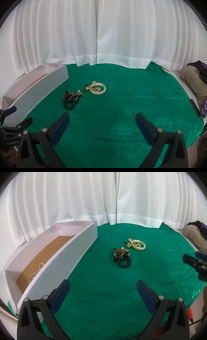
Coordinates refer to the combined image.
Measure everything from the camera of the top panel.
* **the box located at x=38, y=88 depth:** 287 mm
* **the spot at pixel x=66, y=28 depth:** 463 mm
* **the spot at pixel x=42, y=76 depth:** 511 mm
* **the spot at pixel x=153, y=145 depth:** 48 mm
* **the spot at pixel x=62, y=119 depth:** 82 mm
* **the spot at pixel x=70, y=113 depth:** 268 mm
